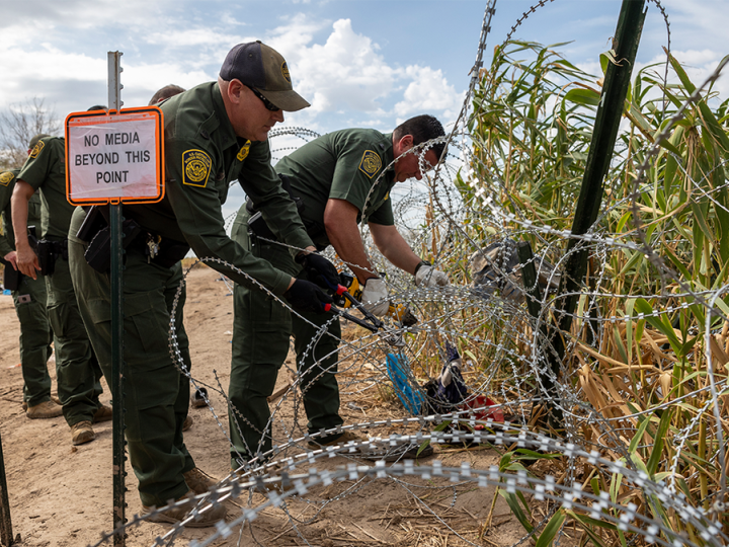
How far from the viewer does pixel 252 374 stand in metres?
2.57

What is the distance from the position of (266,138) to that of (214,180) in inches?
15.7

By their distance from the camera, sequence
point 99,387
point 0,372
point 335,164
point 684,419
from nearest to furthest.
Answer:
point 684,419 → point 335,164 → point 99,387 → point 0,372

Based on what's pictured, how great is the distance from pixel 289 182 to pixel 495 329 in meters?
1.52

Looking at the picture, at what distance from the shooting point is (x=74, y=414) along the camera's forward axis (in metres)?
3.34

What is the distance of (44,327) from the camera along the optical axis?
4.00 meters

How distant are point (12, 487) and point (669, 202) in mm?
3291

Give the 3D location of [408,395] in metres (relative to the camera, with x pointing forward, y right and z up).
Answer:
(3.23, 0.28, -0.76)

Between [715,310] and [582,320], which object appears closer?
[715,310]

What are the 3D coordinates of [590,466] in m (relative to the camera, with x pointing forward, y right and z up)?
(1.95, 0.86, -0.73)

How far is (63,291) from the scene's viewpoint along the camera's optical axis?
3.47 meters

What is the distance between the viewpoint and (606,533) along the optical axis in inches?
65.1

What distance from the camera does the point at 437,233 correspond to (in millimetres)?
3973

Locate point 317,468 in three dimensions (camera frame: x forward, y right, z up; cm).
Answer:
(269, -25, -102)

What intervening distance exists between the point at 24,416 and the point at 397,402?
2779mm

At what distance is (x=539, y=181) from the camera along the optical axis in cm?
302

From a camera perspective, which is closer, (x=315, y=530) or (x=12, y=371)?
(x=315, y=530)

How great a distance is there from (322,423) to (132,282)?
146cm

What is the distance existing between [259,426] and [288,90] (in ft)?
5.33

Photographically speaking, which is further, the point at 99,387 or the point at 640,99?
the point at 99,387

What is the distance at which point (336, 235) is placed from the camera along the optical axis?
2.80m

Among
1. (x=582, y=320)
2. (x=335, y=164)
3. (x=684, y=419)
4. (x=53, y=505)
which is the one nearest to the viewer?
(x=684, y=419)

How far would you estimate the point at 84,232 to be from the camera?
7.07ft
